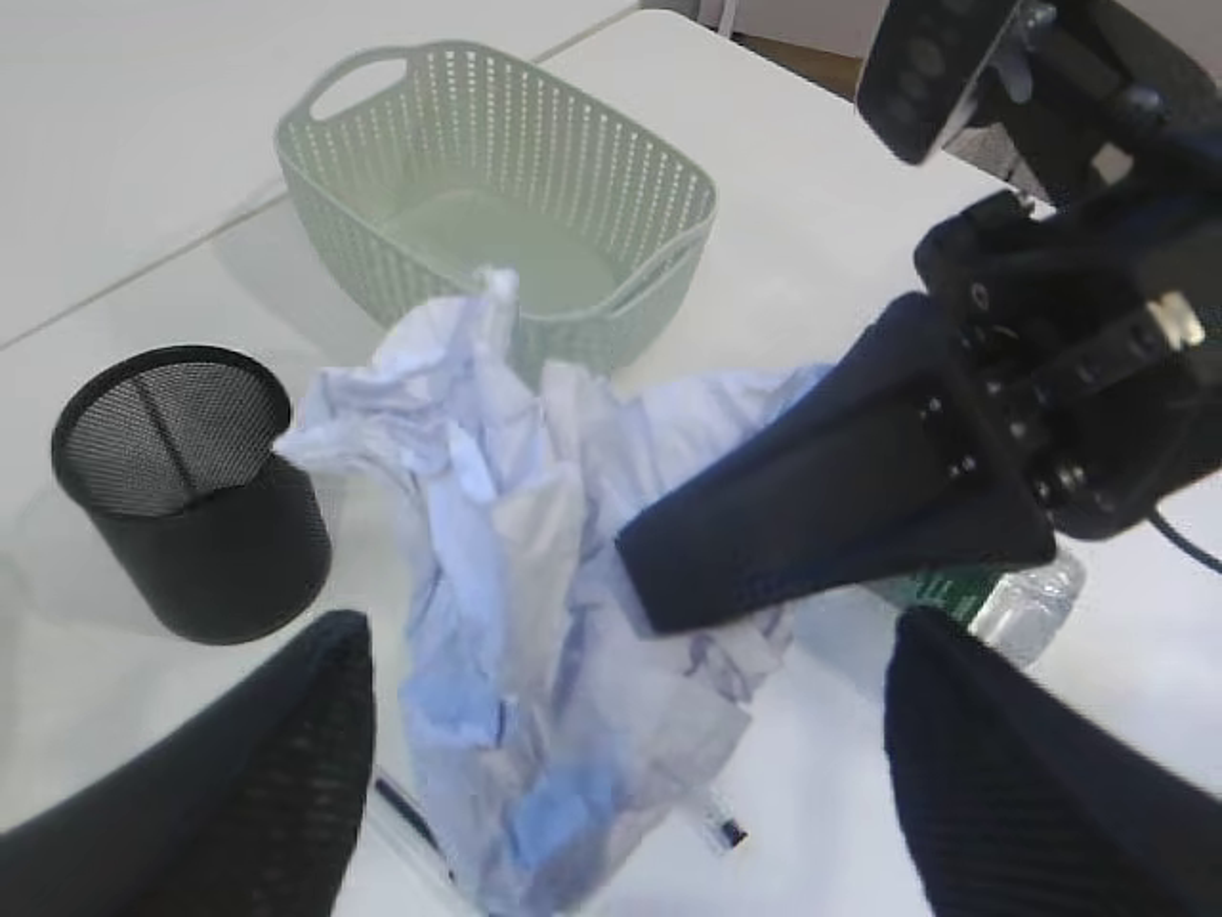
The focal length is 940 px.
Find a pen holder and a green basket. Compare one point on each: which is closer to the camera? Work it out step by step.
Pen holder: pixel (182, 488), depth ≈ 42.4 cm
Green basket: pixel (497, 211), depth ≈ 58.7 cm
Depths: 42.4 < 58.7
Answer: pen holder
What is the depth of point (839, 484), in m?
0.172
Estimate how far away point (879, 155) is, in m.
0.659
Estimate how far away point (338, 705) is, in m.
0.106
